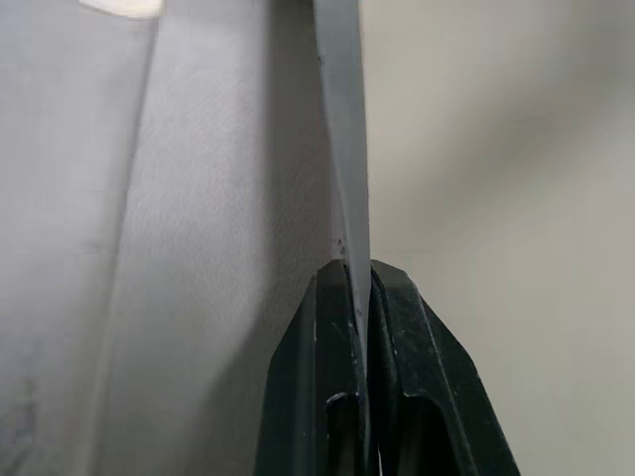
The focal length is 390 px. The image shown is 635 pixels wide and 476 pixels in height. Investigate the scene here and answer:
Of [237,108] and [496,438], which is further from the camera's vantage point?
[237,108]

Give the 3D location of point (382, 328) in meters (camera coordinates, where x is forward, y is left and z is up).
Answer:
(0.067, -0.011, -0.015)

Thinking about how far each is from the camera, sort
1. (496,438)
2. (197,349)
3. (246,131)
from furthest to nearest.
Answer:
(246,131) → (197,349) → (496,438)

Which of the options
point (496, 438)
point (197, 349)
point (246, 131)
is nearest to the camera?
point (496, 438)

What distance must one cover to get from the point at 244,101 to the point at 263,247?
4.7 centimetres

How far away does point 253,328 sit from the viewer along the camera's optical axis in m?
0.088

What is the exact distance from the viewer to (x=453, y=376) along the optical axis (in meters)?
0.061

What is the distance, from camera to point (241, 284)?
0.095 m

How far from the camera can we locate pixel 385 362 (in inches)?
2.48

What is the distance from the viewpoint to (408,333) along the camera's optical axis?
0.216 feet

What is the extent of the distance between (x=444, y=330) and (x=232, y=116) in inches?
3.32

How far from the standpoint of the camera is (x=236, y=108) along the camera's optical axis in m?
0.115

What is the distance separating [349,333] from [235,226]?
0.050 m

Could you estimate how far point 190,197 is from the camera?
0.104 m

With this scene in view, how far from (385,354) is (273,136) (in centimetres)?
7.3

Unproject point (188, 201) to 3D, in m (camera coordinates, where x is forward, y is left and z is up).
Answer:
(0.103, 0.035, 0.010)

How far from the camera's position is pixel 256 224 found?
0.103 metres

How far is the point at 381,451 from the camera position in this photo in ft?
0.208

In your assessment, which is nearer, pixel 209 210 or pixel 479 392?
pixel 479 392

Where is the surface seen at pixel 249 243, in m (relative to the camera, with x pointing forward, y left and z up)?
(0.101, 0.018, -0.001)

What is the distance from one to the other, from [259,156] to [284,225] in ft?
0.075
